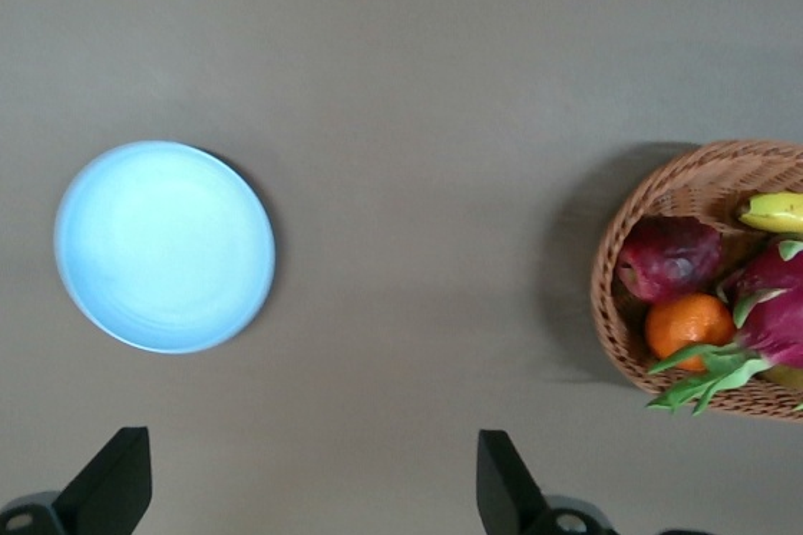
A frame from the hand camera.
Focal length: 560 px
**Question:** will need to grip the blue plate near (x=164, y=238), how wide is it
Measure in inches. Just the number.
**Answer:** 8.0

